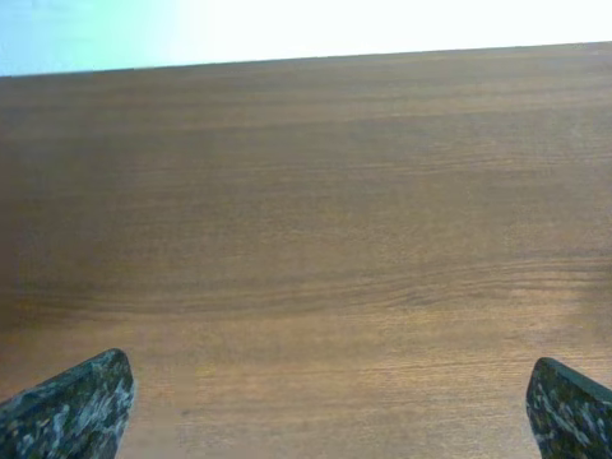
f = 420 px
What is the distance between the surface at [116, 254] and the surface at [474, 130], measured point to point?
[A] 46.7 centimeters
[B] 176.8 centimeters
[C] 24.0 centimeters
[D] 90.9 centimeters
[A] 46.7 centimeters
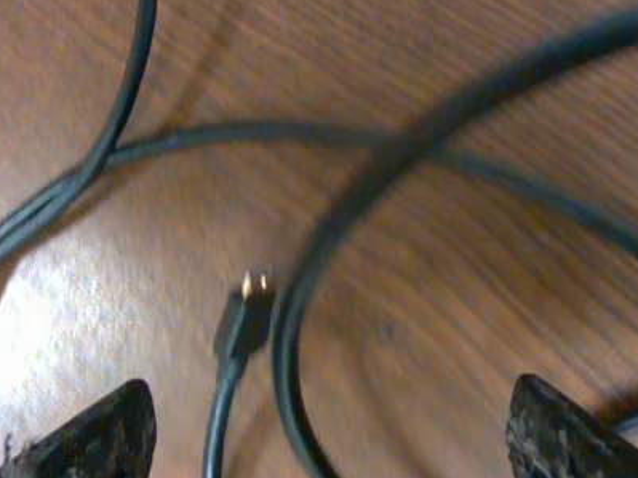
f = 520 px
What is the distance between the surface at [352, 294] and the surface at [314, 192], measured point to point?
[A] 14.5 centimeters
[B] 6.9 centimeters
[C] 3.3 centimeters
[C] 3.3 centimeters
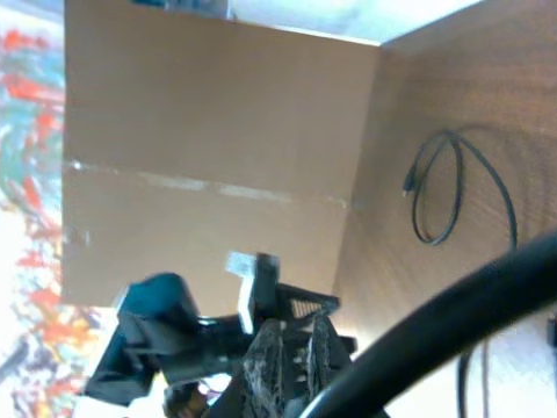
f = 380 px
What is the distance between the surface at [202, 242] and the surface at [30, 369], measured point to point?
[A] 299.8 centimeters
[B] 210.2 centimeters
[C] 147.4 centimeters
[A] 299.8 centimeters
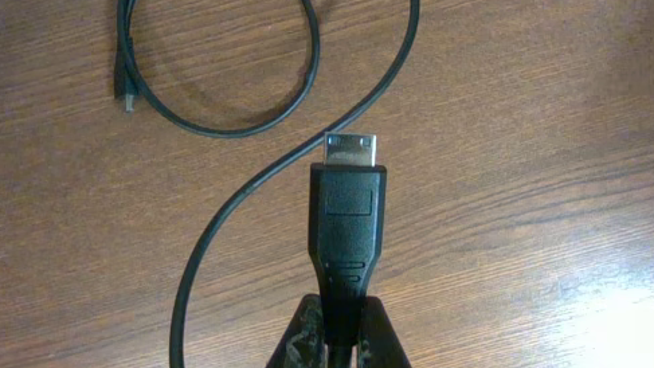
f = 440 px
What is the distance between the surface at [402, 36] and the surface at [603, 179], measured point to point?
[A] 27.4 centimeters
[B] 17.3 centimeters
[B] 17.3 centimeters
